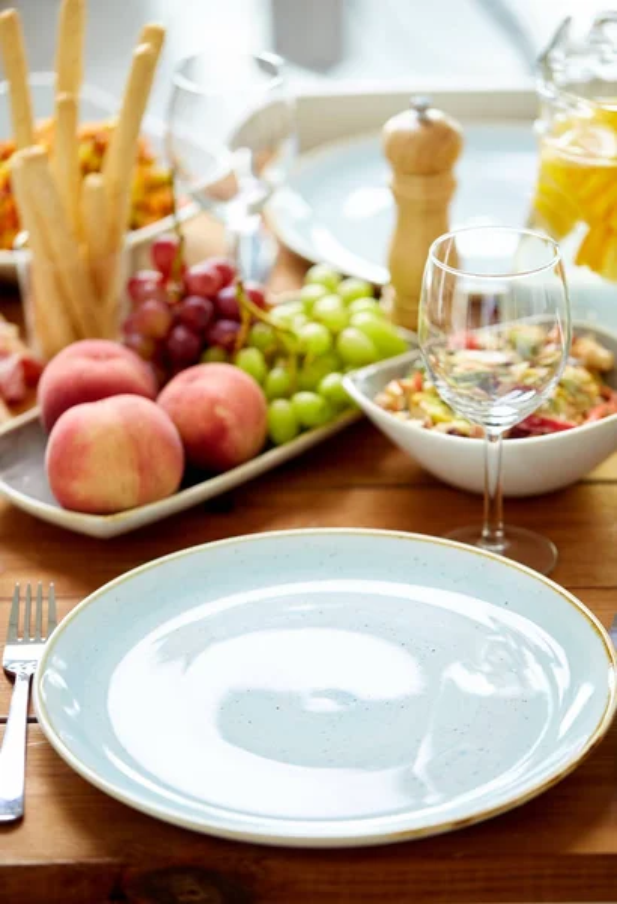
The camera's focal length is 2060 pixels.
Question: Looking at the green grape bunch at x=313, y=350, how wide is it? In centimetres, please. Write numbers in words.
Answer: ten centimetres

Question: The wine glass at x=497, y=353 — how wide is it in reality? In centimetres, please. Write numbers in words.
Answer: eight centimetres

Question: What width must the gripper clear to close on the peach at x=113, y=455? In centimetres, please. Write numbers in words.
Answer: eight centimetres

